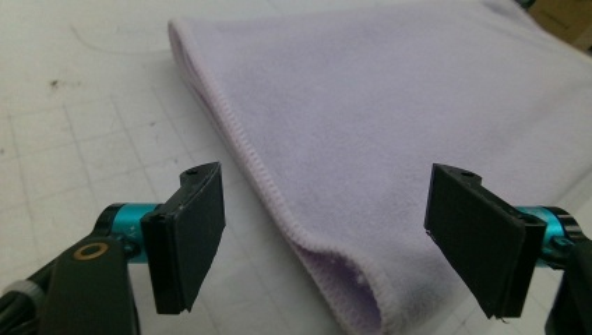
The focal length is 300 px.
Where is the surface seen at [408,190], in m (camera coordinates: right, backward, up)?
(0.055, -0.149, -0.011)

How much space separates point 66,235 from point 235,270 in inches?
2.34

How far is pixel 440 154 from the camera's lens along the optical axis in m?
0.175

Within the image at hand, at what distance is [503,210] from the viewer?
0.073m

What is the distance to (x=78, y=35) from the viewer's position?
0.564 ft

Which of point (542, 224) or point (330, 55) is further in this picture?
point (330, 55)

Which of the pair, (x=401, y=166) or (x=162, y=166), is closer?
(x=162, y=166)

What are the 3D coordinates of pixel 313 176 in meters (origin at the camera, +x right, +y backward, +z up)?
(0.008, -0.136, -0.004)

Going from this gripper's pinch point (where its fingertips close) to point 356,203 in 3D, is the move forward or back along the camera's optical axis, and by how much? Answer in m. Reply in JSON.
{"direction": "forward", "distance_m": 0.019}

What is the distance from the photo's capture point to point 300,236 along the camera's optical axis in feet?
0.309

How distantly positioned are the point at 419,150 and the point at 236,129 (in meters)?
0.107

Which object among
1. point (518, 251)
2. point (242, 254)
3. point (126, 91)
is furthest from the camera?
point (126, 91)

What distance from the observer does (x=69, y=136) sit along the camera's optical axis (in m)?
0.129

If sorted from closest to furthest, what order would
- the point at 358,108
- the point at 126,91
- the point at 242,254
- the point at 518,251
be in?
the point at 518,251 → the point at 242,254 → the point at 126,91 → the point at 358,108

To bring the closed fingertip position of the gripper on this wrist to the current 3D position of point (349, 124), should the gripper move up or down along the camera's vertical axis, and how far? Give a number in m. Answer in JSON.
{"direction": "up", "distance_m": 0.031}

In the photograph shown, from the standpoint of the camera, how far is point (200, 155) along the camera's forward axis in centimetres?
13.9

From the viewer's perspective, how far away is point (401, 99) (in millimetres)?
194

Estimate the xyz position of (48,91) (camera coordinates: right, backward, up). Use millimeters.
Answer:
(-117, -142, 36)

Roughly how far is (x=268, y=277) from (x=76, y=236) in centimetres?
6.9

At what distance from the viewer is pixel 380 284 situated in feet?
0.283

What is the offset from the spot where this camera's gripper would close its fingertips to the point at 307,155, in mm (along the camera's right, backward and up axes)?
(-4, -31, 13)

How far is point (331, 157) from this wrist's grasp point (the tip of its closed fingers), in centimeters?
3.9

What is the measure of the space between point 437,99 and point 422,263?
13.4 centimetres

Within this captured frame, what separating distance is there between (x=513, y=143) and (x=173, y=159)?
0.209 metres

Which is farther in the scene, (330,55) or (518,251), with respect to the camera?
(330,55)

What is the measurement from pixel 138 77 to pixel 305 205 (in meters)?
0.116

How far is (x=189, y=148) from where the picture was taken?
0.458 ft
